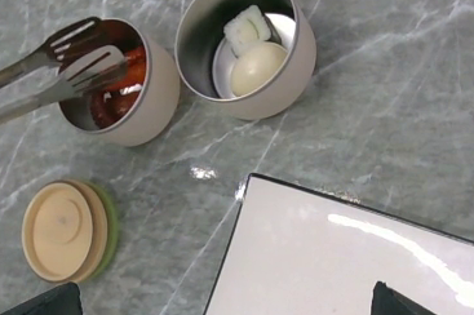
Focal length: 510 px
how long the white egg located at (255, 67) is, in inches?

2.2 inches

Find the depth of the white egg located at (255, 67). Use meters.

0.442 meters

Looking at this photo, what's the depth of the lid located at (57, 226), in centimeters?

54.5 centimeters

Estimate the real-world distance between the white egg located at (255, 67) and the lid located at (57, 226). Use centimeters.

27.1 centimeters

